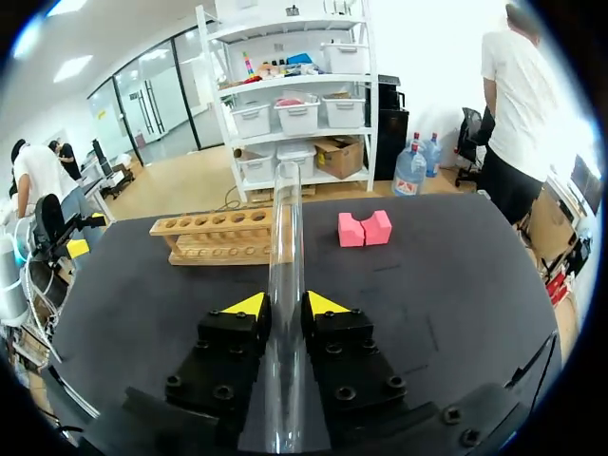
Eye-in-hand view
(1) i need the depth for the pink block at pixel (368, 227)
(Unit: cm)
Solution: 31.8 cm
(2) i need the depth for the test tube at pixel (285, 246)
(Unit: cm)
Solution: 11.5 cm
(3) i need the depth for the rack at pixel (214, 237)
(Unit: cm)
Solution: 33.9 cm
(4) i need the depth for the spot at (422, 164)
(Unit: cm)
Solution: 131.1 cm
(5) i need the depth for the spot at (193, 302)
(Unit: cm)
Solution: 26.7 cm
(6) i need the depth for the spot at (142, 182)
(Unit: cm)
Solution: 264.7 cm
